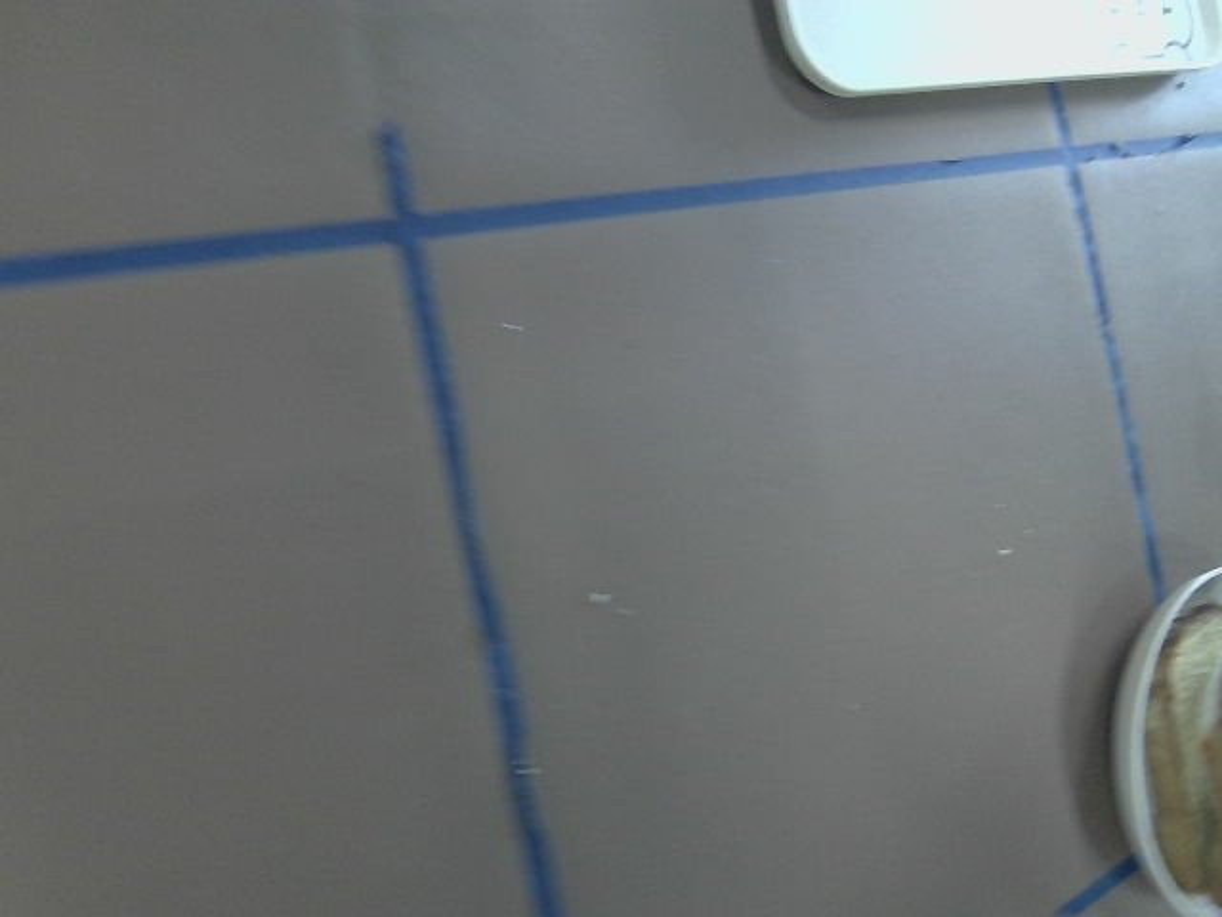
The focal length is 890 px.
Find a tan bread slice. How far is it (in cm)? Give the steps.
Location: (1190, 658)
Edges: (1176, 879), (1187, 617)
Size in the image = √((1187 - 1176)² + (879 - 617)²) = 262 px
Physical size ≈ 14.4 cm
Depth = focal length × physical size / size in the image = 890 × 14.4 / 262 = 48.9 cm
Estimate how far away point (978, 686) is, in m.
0.461
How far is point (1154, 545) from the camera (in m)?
0.530
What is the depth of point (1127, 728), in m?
0.492
